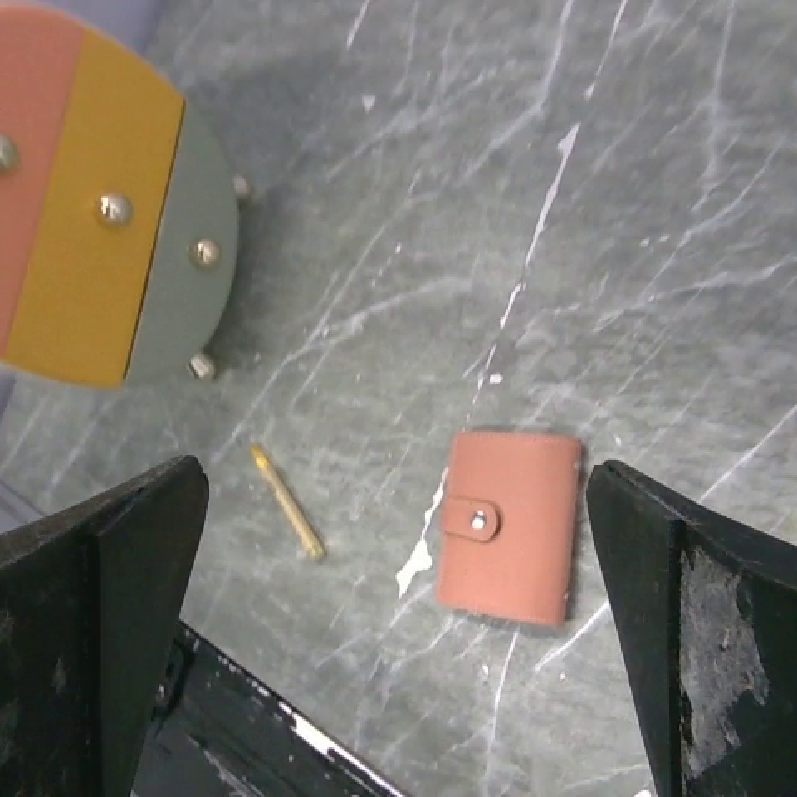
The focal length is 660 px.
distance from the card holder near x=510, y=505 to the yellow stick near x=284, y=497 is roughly 177 mm
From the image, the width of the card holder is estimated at 79 mm.
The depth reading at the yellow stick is 470 mm.
